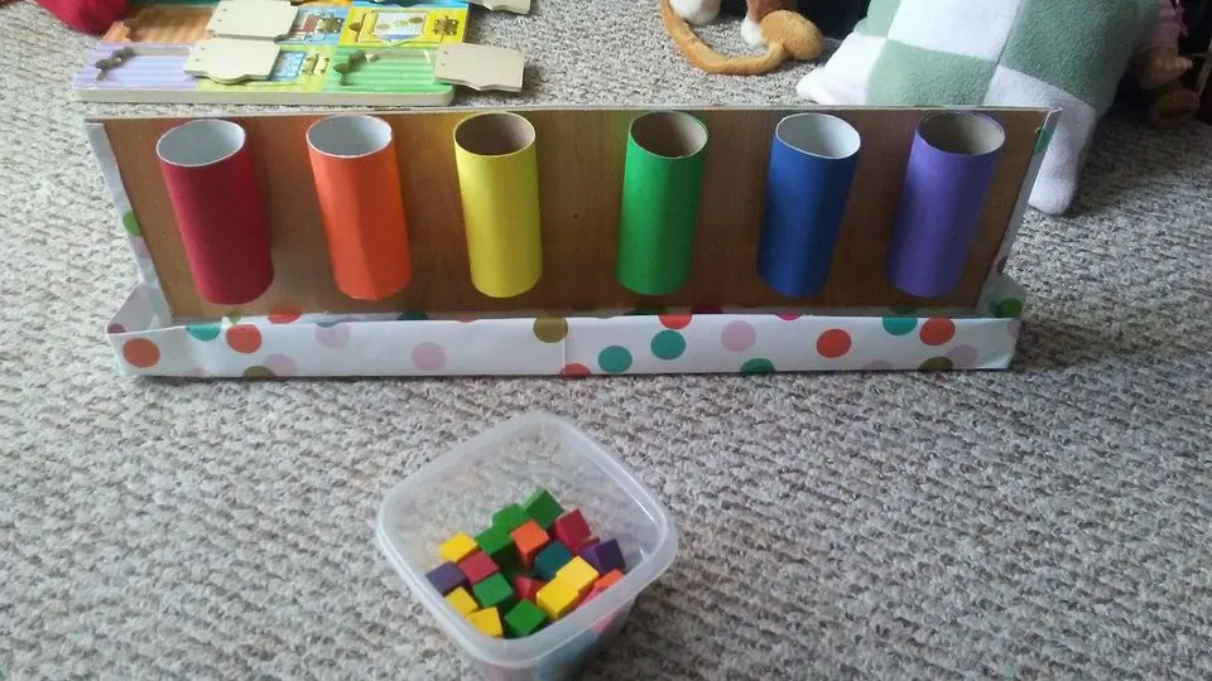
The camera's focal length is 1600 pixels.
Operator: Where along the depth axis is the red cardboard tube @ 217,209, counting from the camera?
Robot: approximately 79.2 cm
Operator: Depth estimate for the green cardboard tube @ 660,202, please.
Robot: approximately 80.6 cm
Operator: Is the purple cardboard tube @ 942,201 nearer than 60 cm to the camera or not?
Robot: no
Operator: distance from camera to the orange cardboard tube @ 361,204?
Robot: approximately 79.8 cm
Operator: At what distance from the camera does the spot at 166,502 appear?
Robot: approximately 80.4 cm
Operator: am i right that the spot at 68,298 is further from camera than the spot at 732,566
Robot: yes
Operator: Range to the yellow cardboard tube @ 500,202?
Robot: approximately 80.1 cm
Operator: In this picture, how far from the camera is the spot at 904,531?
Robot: approximately 79.9 cm
